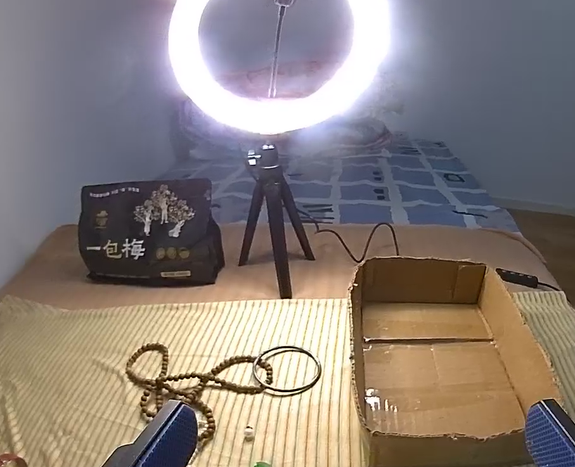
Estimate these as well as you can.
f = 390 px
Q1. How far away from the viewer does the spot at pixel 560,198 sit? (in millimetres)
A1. 1625

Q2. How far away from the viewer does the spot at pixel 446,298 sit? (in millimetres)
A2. 462

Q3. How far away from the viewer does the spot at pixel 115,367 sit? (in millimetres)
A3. 402

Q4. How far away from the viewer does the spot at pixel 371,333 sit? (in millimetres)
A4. 420

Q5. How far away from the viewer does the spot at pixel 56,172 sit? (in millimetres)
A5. 773

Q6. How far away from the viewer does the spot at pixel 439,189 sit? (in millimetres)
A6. 975

